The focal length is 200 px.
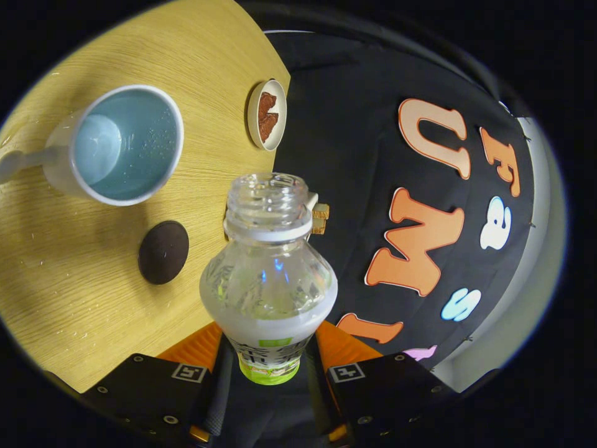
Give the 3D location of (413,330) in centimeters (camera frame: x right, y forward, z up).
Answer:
(51.6, 65.5, -50.1)

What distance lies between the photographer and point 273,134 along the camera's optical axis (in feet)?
1.623

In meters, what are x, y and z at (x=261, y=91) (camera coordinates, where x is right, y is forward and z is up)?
(-0.064, 0.331, 0.314)

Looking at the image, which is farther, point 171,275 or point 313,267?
point 171,275

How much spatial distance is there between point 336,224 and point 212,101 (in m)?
0.514

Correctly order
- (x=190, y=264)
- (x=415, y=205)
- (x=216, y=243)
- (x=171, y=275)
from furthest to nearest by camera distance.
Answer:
(x=415, y=205) → (x=216, y=243) → (x=190, y=264) → (x=171, y=275)

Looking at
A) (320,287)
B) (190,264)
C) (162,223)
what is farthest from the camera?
(190,264)

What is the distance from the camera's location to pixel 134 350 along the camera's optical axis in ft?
0.542

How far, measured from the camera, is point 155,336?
0.741 feet

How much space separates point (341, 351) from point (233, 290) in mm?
70

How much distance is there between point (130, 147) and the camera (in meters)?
0.114

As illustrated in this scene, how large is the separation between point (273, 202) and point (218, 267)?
0.134 feet

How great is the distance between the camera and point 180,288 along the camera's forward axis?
0.298m

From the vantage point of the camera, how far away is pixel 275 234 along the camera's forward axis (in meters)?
0.070

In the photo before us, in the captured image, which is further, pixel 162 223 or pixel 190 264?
pixel 190 264

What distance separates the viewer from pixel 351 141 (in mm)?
584

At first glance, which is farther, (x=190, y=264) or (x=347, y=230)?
(x=347, y=230)

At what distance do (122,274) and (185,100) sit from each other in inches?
10.25

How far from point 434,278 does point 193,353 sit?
2.574 feet

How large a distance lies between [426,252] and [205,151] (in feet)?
2.319

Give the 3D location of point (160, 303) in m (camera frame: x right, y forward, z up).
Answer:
(-0.213, 0.244, -0.145)

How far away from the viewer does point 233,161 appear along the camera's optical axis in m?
0.392

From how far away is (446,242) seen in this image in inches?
22.65
